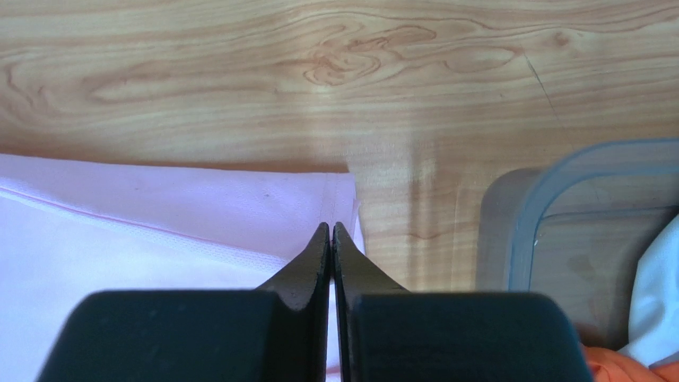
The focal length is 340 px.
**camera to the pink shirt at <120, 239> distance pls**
roughly 21.7 cm

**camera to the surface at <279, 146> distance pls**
roughly 21.3 cm

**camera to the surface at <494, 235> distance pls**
roughly 23.3 cm

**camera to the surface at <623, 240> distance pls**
roughly 24.0 cm

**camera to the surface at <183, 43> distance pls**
roughly 19.7 cm

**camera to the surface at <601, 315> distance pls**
roughly 25.0 cm

